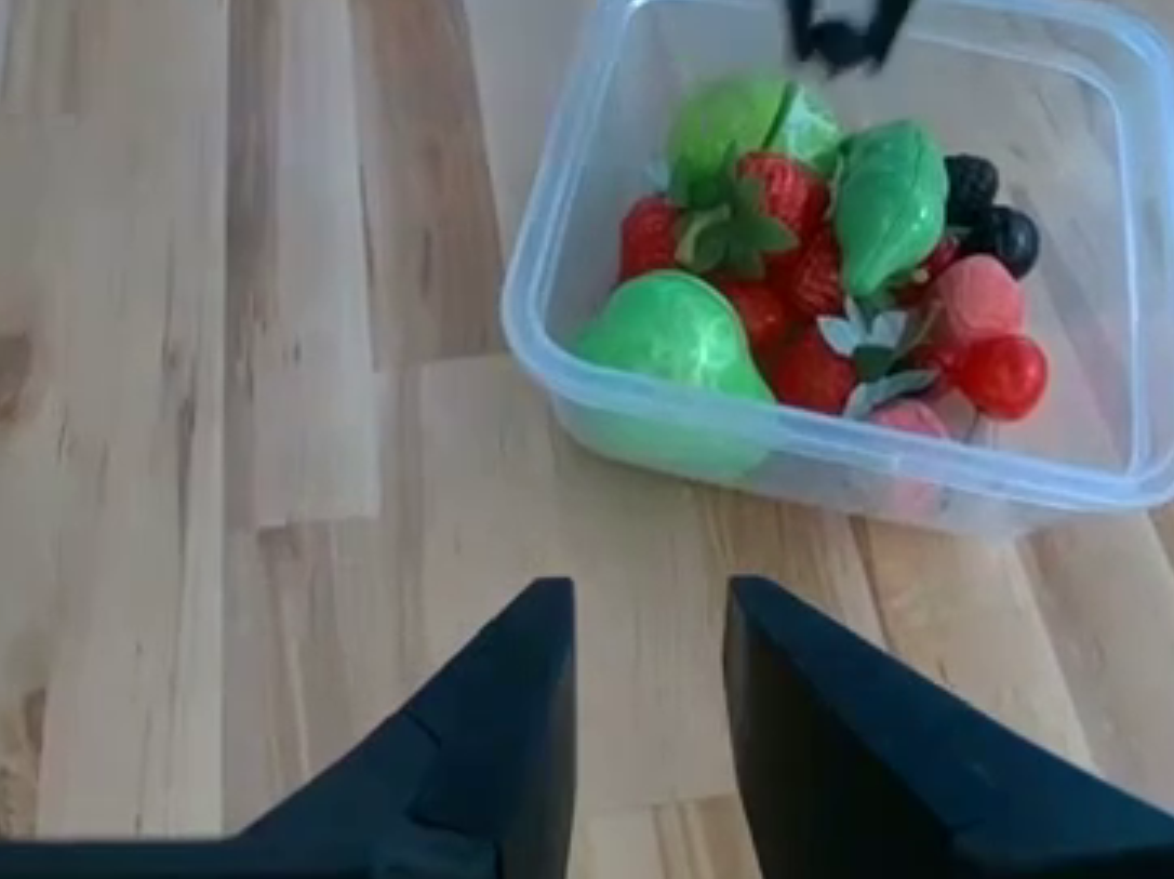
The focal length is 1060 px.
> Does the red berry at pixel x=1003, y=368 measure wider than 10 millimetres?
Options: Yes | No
Yes
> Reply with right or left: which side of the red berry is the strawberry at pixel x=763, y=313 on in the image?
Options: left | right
left
